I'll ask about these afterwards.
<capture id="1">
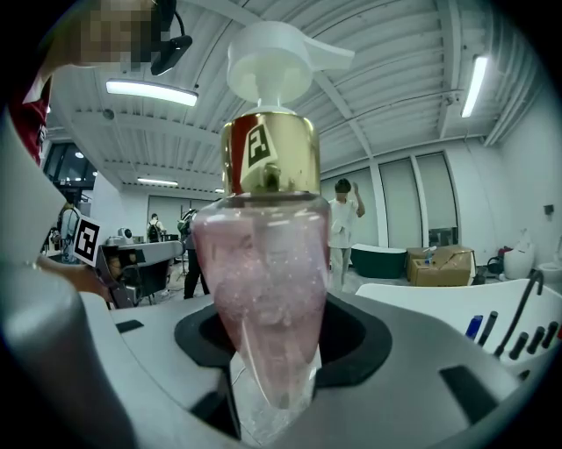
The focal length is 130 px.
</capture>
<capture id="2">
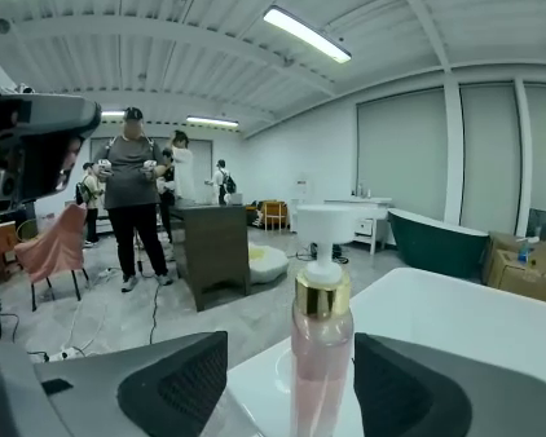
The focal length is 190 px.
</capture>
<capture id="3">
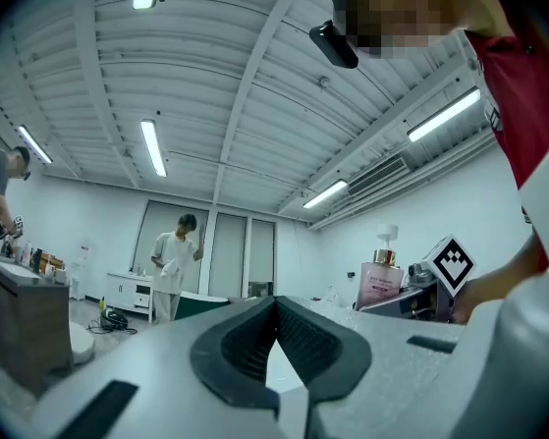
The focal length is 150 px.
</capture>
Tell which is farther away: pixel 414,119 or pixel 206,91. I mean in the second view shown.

Pixel 206,91 is further.

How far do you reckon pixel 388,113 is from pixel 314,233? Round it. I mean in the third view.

About 4.1 m, straight-line.

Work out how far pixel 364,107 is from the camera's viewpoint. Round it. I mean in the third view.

1.6 m from the camera.

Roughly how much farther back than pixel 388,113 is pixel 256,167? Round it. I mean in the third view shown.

Estimated 1.3 m.

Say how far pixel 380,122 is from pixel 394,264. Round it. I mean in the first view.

About 2.8 m apart.

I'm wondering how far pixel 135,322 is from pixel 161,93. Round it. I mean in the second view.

About 4.2 m apart.

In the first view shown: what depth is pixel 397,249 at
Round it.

Approximately 2.3 m.

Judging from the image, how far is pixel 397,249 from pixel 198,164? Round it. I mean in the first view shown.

About 5.5 m.

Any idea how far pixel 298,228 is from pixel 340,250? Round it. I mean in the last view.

Somewhere around 1.5 m.

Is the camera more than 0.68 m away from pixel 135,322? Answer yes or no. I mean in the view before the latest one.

yes

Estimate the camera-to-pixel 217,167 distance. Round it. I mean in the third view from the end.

Roughly 3.6 m from the viewpoint.

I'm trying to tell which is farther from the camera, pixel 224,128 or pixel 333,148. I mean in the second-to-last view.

Pixel 224,128.

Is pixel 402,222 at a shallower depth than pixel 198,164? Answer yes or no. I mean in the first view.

yes

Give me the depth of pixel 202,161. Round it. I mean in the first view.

Roughly 3.2 m.

